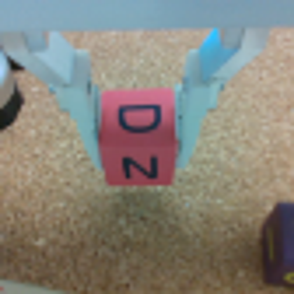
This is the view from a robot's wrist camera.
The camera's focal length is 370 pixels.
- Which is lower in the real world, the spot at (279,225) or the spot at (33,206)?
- the spot at (33,206)
